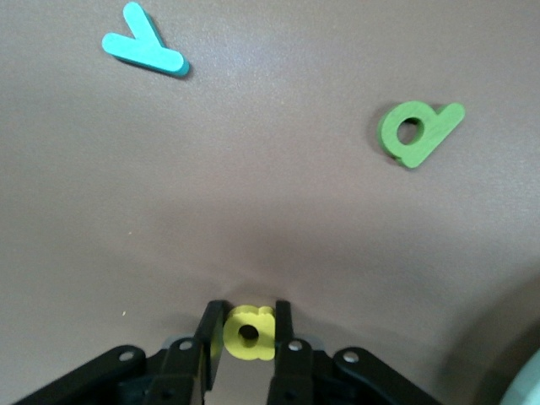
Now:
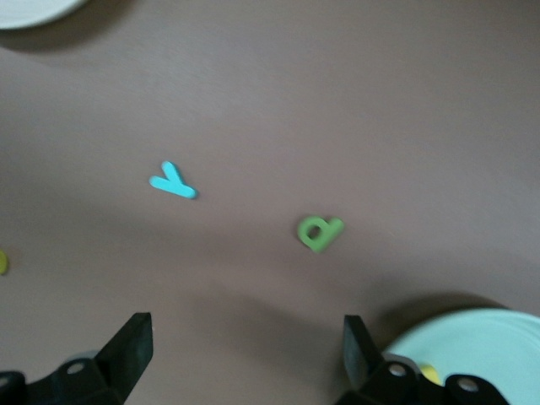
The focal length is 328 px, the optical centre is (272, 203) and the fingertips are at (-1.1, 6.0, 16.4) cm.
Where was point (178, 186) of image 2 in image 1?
[154, 51]
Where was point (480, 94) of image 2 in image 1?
out of view
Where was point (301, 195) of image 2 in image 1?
[385, 63]
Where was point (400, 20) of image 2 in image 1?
out of view
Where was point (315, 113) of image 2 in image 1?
out of view
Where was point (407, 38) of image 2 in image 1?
out of view
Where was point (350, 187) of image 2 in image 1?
[477, 45]
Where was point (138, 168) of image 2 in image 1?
[86, 21]
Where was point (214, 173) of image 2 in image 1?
[220, 25]
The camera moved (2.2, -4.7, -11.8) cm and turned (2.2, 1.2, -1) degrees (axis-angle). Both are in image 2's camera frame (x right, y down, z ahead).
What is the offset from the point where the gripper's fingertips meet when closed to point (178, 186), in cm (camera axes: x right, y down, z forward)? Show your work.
Match in image 1: (154, 51)
Lens distortion: small
With the camera's turn undone = (154, 51) rotated by (-2.2, -1.2, 1) degrees = (151, 63)
Shift in y = 63 - 186 = -123 px
Pixels from centre = 63 - 203 = -140 px
Depth = (focal length * move down - pixels from centre * move ahead) / shift = (328 * (-4.7) - (-140) * (-11.8)) / (-123) = (-1541.6 - 1652) / (-123) = -3193.6 / (-123) = 26.0 cm
Right of the camera = (x - centre x) * depth / focal length = (178 - 272) * 26.0 / 328 = -7.5 cm
Down from the camera = (y - centre y) * depth / focal length = (186 - 203) * 26.0 / 328 = -1.3 cm
From the fingertips = (right, down, depth) - fingertips = (-7.5, -1.3, 26.0) - (-1.1, 6.0, 16.4) = (-6.4, -7.3, 9.6) cm
Between the fingers? no
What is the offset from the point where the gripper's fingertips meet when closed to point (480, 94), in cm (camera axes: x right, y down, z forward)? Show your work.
Match in image 1: out of view, so can't triangulate
Depth by eye ≈ 24.5 cm
Right of the camera ≈ 15.8 cm
Down from the camera ≈ -8.3 cm
From the fingertips = (right, down, depth) - fingertips = (15.8, -8.3, 24.5) - (-1.1, 6.0, 16.4) = (16.9, -14.3, 8.1) cm
Between the fingers? no
